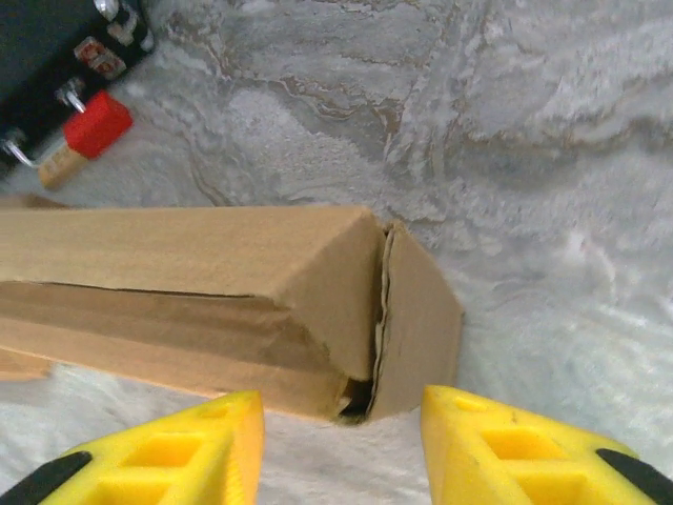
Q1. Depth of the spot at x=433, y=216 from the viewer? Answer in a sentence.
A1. From the viewpoint of this photo, the spot at x=433, y=216 is 27.0 centimetres away.

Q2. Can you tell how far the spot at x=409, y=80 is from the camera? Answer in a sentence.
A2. The spot at x=409, y=80 appears at a camera distance of 30.3 centimetres.

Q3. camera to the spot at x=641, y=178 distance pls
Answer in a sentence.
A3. The photo places the spot at x=641, y=178 at a depth of 22.8 centimetres.

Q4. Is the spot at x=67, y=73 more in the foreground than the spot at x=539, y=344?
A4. no

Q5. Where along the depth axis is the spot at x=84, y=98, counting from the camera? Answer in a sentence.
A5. The camera sees the spot at x=84, y=98 at a depth of 43.8 centimetres.

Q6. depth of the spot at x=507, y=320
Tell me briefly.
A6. The scene depth at the spot at x=507, y=320 is 23.8 centimetres.

